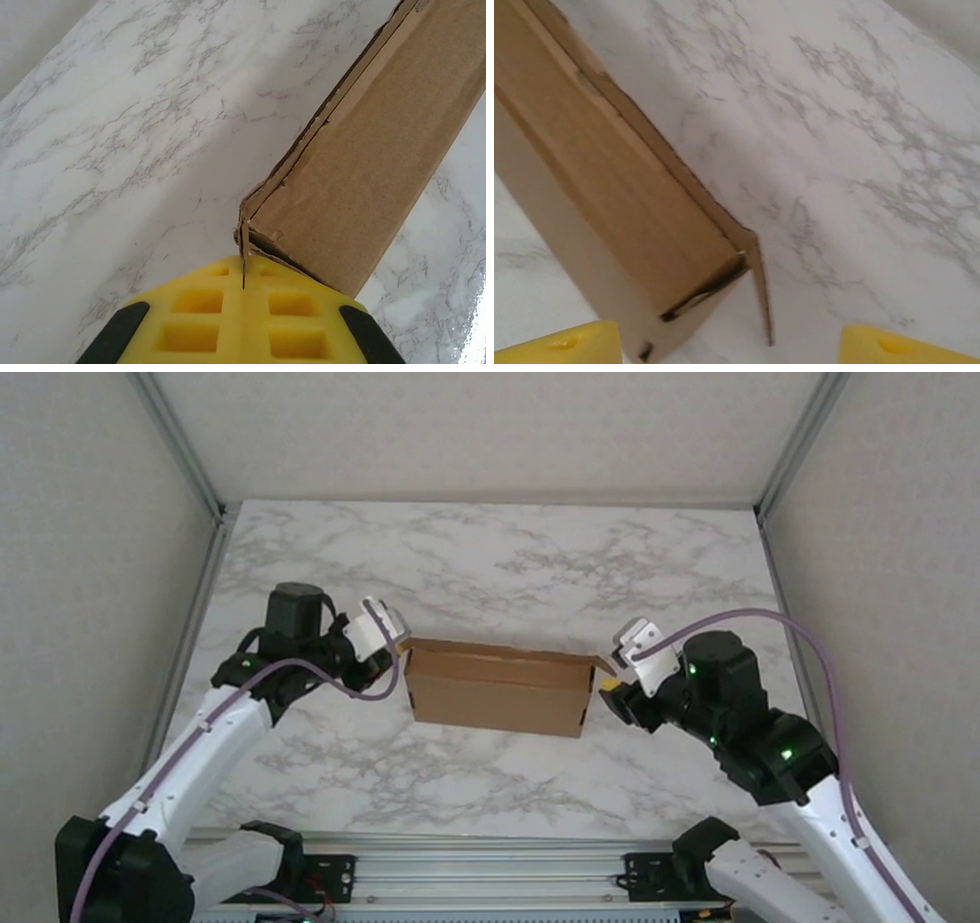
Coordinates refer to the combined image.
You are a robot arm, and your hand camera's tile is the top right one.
The side-to-side move that centers the gripper on the paper box at (559, 136) is 3 inches left.
The distance between the camera and the paper box at (559, 136) comes out to 9 inches.
